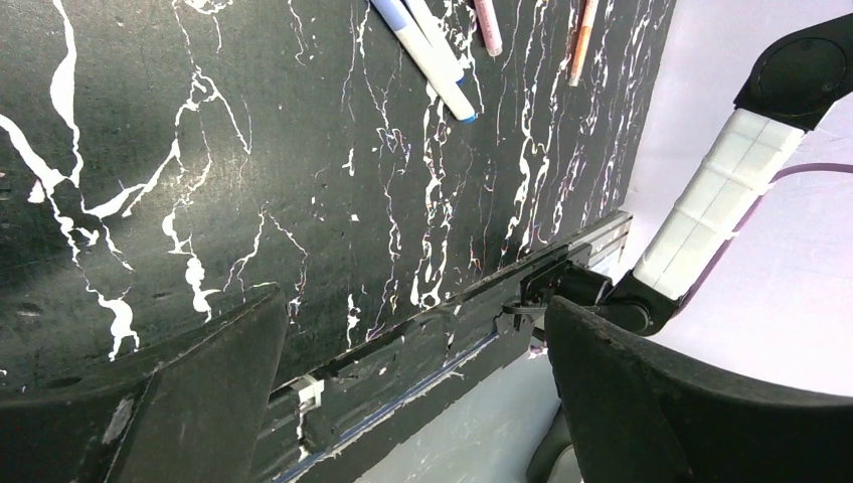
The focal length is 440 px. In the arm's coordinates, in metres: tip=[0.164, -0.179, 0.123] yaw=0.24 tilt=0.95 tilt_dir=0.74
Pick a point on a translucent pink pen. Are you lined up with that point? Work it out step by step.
Translucent pink pen: pixel (493, 39)
Spot straight below the gripper: (244, 221)
Gap right in the picture ≈ 0.195 m
Gap up in the picture ≈ 0.075 m
Picture right, in the arm's axes = (cos(yaw), sin(yaw)) = (cos(0.24), sin(0.24)) = (0.971, 0.238)
Picture up, in the arm's axes = (-sin(yaw), cos(yaw)) = (-0.238, 0.971)
Move = gap right * picture right + gap up * picture up = 0.195 * (0.971, 0.238) + 0.075 * (-0.238, 0.971) = (0.171, 0.119) m
Goal = tip + move = (0.164, -0.179) + (0.171, 0.119) = (0.335, -0.060) m
Length of the move = sqrt(0.171^2 + 0.119^2) = 0.208 m
Lined up (within 0.02 m)? 0.208 >= 0.02, so no
